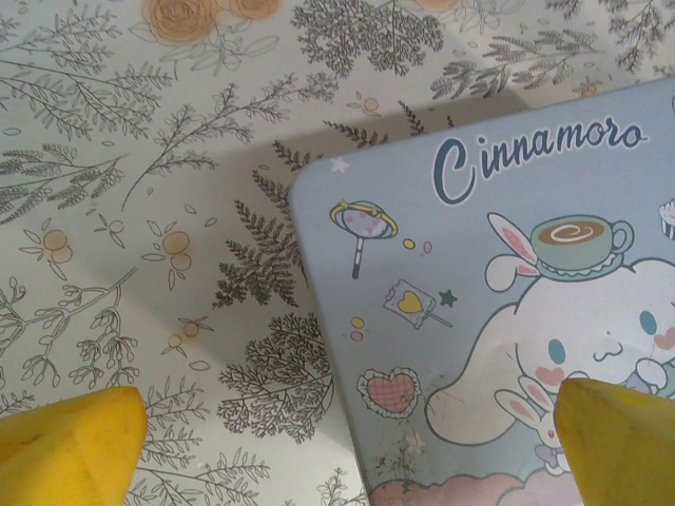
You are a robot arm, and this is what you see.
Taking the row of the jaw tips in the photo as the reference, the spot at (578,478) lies below it.
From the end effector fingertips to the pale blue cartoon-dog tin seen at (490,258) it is 7 cm.
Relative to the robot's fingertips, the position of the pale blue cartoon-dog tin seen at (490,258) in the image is higher.
